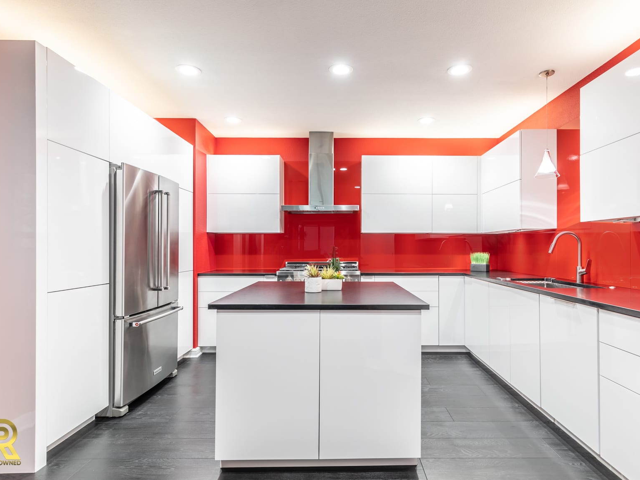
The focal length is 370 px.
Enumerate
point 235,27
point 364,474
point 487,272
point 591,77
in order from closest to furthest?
point 364,474 < point 235,27 < point 591,77 < point 487,272

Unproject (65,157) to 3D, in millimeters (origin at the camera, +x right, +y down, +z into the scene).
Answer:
(-1509, -490, 2273)

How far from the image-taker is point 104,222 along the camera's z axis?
2638mm

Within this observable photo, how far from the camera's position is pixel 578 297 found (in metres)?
2.08

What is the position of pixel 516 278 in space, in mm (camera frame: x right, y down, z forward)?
(1962, 381, 3631)

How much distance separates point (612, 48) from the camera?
8.20ft

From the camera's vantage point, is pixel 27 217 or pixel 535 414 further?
pixel 535 414

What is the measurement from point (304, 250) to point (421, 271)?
1566 millimetres

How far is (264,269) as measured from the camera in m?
4.89

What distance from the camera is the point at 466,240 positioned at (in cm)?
492

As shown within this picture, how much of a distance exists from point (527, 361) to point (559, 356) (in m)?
0.47

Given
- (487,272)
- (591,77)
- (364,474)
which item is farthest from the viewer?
(487,272)

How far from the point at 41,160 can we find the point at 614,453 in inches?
132

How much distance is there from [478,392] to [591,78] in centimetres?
271

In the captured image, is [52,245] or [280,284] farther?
[280,284]

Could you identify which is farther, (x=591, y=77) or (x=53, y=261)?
(x=591, y=77)

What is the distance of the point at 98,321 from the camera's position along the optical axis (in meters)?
2.57

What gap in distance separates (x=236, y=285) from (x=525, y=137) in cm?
336

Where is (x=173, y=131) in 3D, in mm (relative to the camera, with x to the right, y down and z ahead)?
(-1607, -1190, 4158)

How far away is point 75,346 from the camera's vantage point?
2.36 meters

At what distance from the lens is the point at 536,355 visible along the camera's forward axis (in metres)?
2.57

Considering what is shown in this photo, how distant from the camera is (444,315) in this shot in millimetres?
4242

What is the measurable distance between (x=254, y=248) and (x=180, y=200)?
4.44 feet
